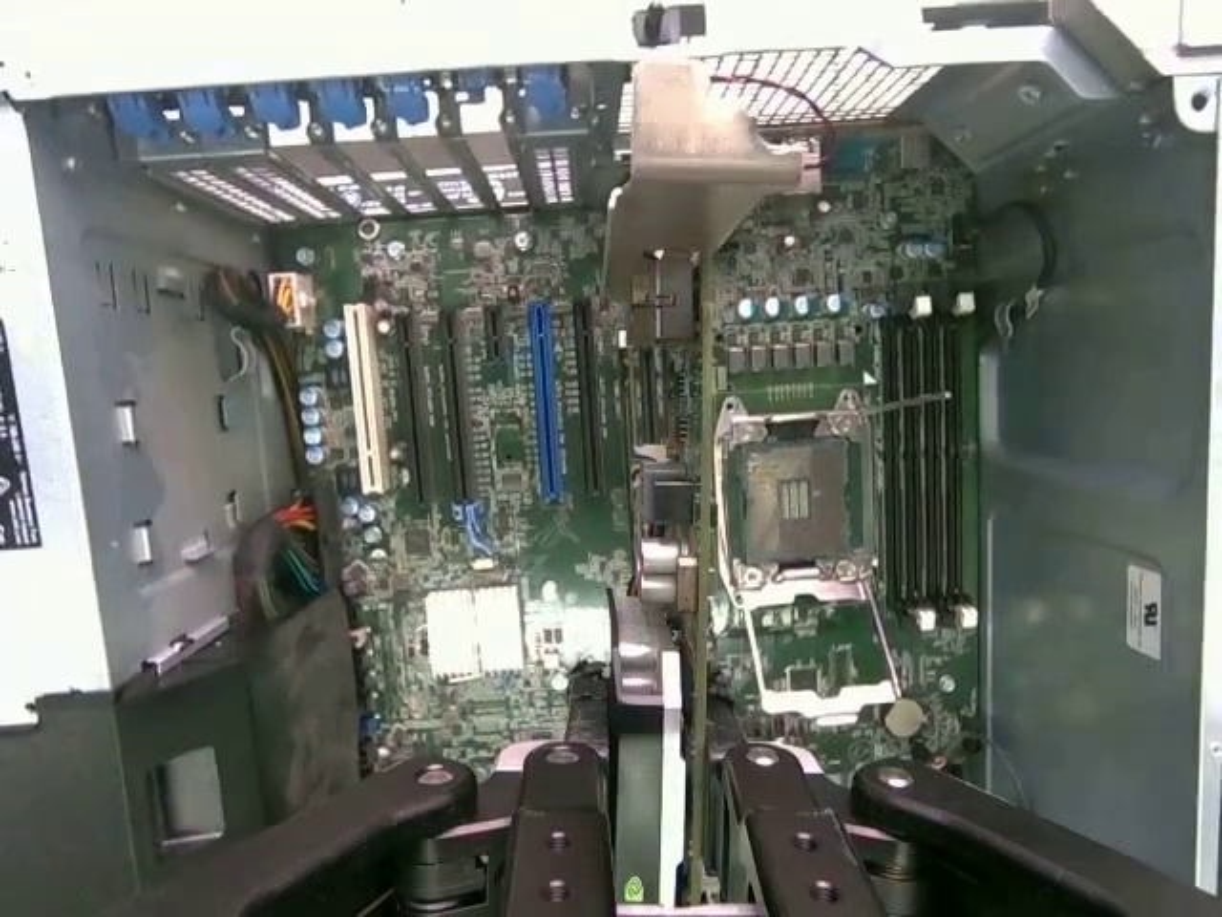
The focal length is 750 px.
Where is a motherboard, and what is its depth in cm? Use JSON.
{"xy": [485, 421], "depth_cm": 35.4}
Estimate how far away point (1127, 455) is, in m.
0.254
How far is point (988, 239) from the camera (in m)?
0.339
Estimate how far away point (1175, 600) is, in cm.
23.7
